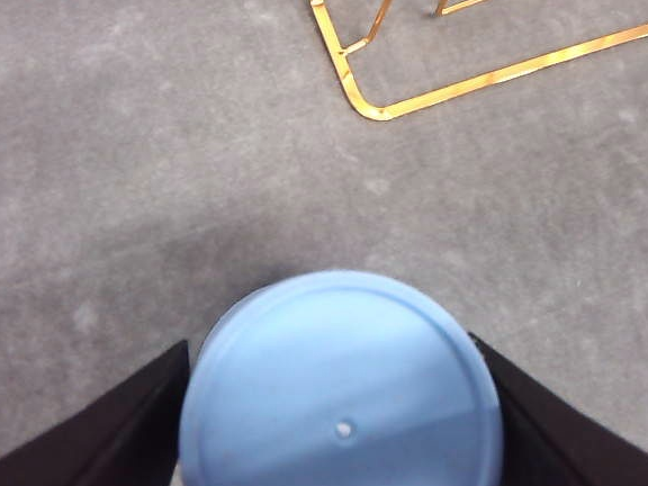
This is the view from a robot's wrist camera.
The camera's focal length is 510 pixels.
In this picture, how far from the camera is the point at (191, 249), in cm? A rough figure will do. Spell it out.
Twenty centimetres.
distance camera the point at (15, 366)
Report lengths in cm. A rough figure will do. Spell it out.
Eighteen centimetres.
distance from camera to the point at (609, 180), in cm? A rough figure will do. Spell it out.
Twenty-three centimetres.
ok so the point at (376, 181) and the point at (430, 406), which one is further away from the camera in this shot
The point at (376, 181).
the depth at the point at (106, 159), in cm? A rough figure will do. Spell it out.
Twenty centimetres.
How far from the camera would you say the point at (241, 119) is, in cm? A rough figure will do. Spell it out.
Twenty-one centimetres.
